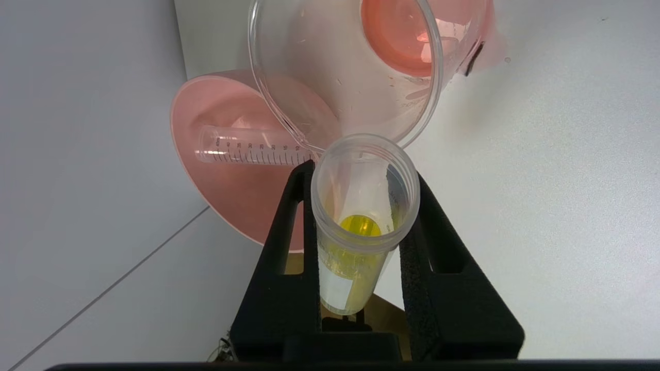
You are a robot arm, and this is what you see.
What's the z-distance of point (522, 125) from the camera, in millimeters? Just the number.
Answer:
202
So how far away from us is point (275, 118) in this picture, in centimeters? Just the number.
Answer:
28.3
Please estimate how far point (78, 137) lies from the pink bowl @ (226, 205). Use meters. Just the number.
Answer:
0.128
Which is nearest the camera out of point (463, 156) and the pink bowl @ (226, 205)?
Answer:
point (463, 156)
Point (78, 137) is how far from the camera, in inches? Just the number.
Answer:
10.4
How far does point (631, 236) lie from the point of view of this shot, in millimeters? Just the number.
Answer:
206
